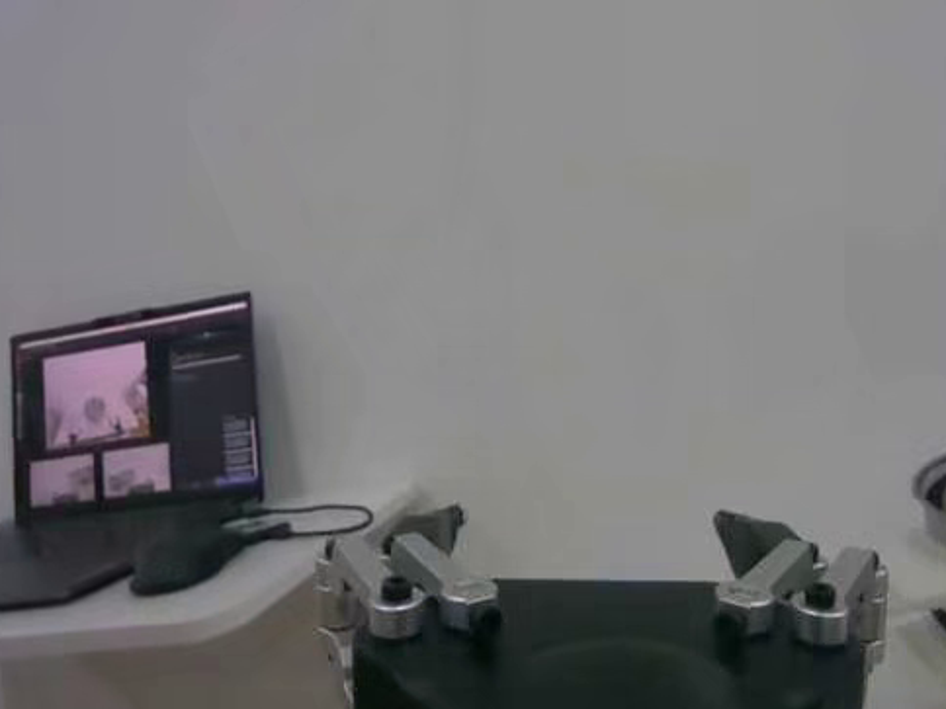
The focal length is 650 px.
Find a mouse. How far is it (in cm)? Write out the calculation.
Location: (178, 559)
Edge pixels: (133, 576), (287, 525)
Size in pixels = √((287 - 133)² + (576 - 525)²) = 162 px
Physical size ≈ 13.7 cm
Depth = focal length × physical size / size in pixels = 650 × 13.7 / 162 = 55.0 cm
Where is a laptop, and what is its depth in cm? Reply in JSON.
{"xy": [135, 401], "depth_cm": 81.5}
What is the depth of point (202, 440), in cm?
79.1
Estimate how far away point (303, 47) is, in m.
0.795
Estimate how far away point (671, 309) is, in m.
0.722
